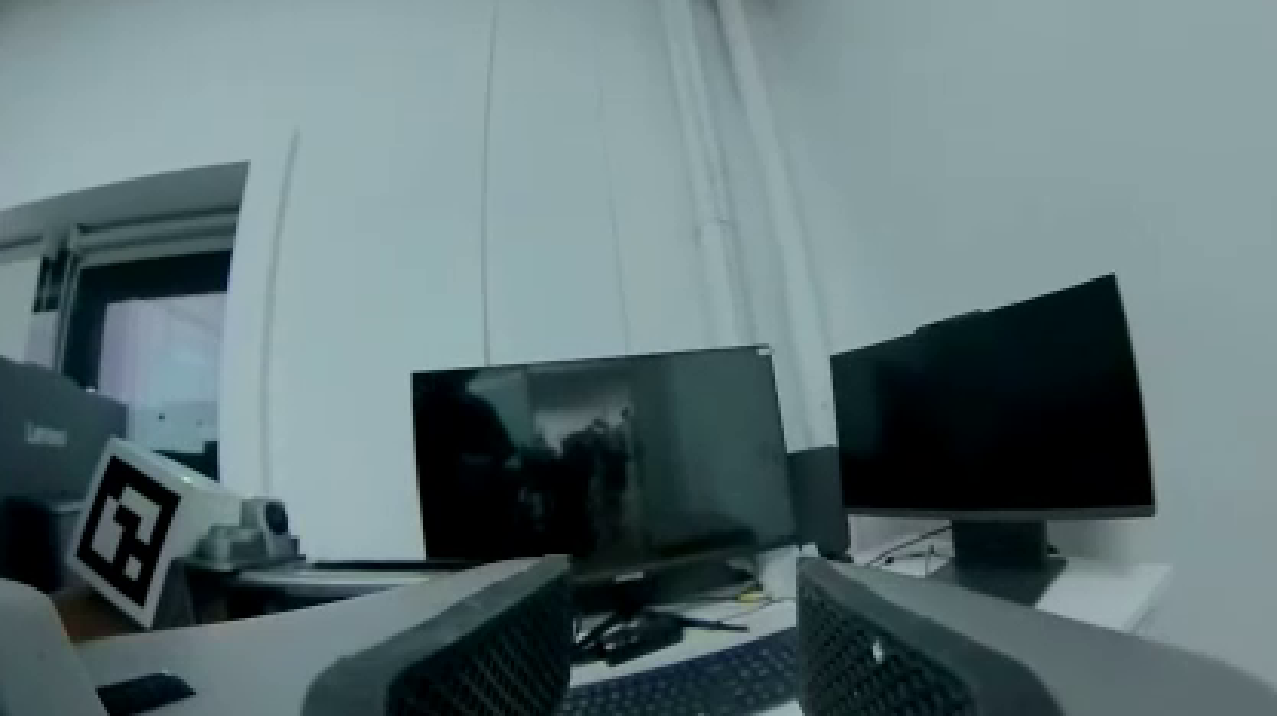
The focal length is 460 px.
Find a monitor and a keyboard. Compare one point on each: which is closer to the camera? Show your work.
Monitor: pixel (632, 466), depth ~ 73.6 cm
Keyboard: pixel (644, 711), depth ~ 44.0 cm
Comparison: 44.0 < 73.6
Closer: keyboard
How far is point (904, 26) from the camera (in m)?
0.98
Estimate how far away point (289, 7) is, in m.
0.95
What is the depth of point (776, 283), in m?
1.18
